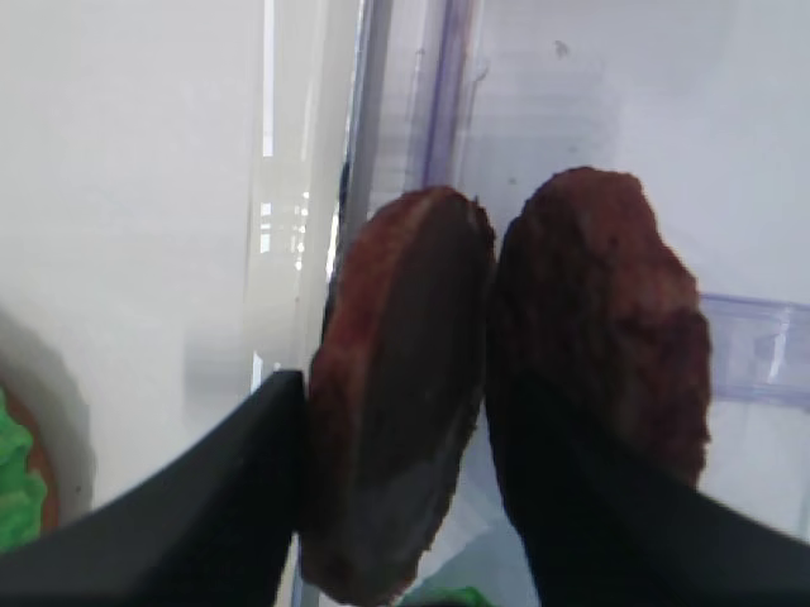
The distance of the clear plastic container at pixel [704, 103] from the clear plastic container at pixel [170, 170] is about 16 cm.
